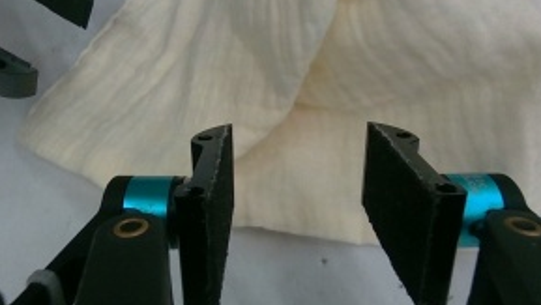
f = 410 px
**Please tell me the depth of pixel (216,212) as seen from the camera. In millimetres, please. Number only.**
80

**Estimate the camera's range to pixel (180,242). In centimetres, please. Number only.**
7.6

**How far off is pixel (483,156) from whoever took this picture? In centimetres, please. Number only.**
15.6

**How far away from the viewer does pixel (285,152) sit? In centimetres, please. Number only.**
17.5

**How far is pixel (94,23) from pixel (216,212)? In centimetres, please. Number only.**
18.4

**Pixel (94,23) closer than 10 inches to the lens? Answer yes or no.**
yes

